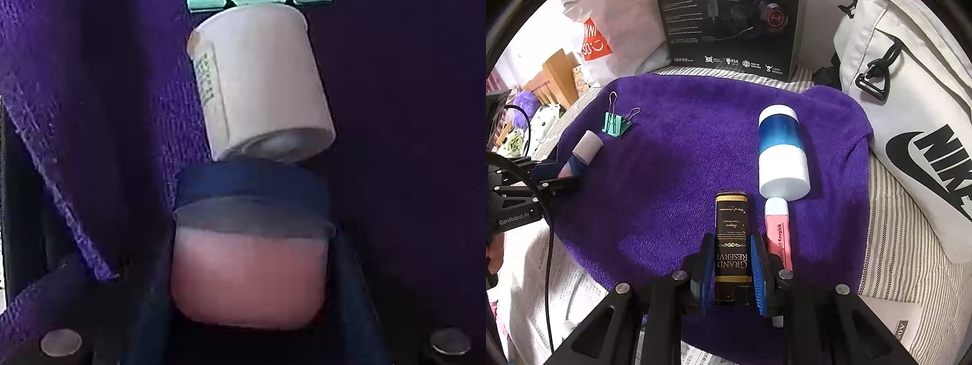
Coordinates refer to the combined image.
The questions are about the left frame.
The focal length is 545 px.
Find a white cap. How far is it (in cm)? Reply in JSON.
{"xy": [262, 85], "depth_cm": 11.6}
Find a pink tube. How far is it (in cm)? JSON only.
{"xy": [249, 280], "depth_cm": 10.8}
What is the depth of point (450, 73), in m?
0.147
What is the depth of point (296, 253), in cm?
11.1
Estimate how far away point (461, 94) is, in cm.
14.5
